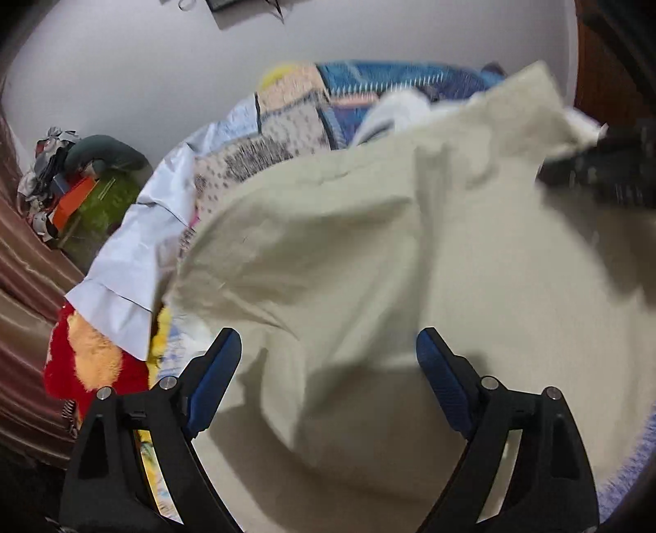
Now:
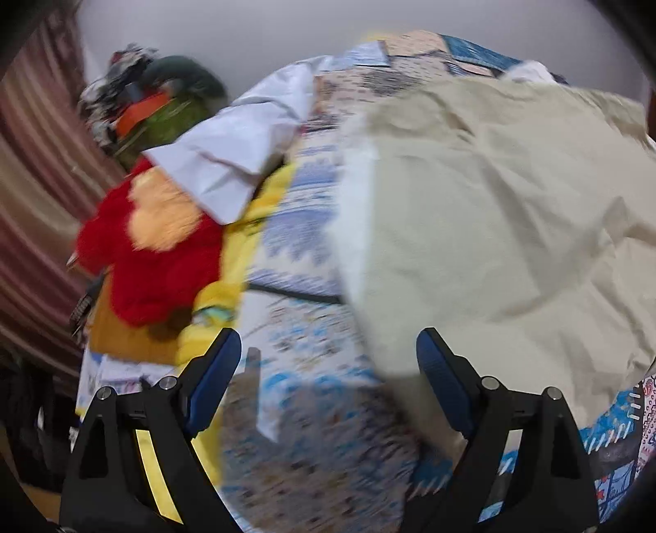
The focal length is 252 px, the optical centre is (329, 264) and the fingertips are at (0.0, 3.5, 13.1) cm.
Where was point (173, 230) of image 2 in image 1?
[106, 373]
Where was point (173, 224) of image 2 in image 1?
[104, 368]
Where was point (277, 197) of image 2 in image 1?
[165, 340]
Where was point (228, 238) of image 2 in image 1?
[150, 368]
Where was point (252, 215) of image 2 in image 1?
[155, 353]
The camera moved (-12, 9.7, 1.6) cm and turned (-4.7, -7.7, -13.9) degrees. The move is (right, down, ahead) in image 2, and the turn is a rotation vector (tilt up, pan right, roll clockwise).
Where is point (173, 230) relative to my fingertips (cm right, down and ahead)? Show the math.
Same point in image 1: (106, 373)
Lens distortion: too large to triangulate
Depth ≈ 25.9 cm
Right of the camera ≈ -18.8 cm
Down from the camera ≈ -4.1 cm
Offset = (right, down, depth) - fingertips = (-18.8, -4.1, 25.9) - (0.0, 3.5, 13.1) = (-18.8, -7.6, 12.8) cm
Would closing now pinch that exact spot? no
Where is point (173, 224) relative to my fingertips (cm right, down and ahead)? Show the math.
Same point in image 1: (104, 368)
Lens distortion: too large to triangulate
Depth ≈ 26.1 cm
Right of the camera ≈ -19.0 cm
Down from the camera ≈ -4.9 cm
Offset = (right, down, depth) - fingertips = (-19.0, -4.9, 26.1) - (0.0, 3.5, 13.1) = (-19.0, -8.4, 13.0) cm
Would closing now pinch that exact spot? no
